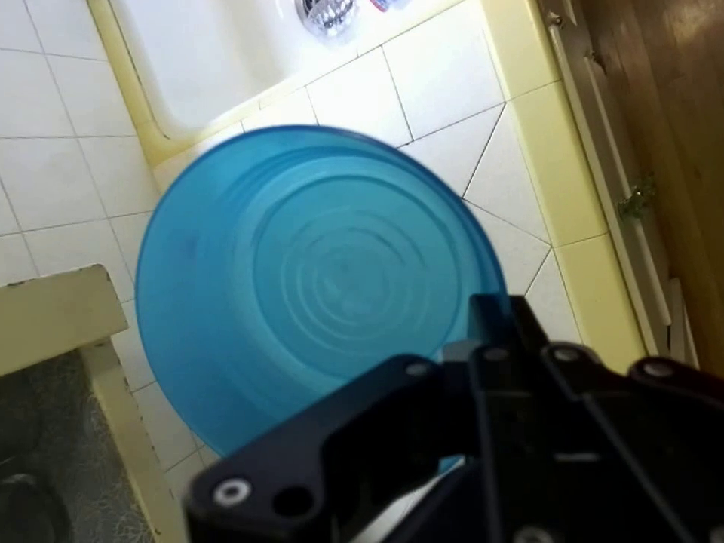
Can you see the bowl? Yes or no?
Yes
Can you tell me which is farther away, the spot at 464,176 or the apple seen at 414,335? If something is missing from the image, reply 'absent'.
absent
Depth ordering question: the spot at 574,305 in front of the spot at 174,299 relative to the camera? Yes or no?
No
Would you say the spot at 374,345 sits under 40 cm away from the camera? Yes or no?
Yes
